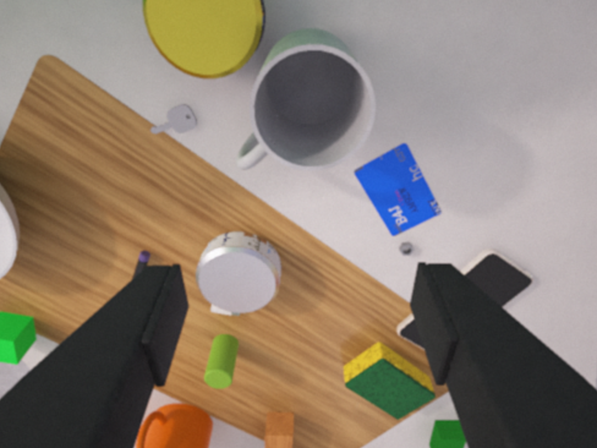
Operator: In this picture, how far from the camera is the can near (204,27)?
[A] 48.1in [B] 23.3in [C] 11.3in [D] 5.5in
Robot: C
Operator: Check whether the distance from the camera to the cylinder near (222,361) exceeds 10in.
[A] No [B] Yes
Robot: B
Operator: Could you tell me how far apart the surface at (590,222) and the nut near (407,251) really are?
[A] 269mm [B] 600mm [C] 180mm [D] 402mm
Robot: C
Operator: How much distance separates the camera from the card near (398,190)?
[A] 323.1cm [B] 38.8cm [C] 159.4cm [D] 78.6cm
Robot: B
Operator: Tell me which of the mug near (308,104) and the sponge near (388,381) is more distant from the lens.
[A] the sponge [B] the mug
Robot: A
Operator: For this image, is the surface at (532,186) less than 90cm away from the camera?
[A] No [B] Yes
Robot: B
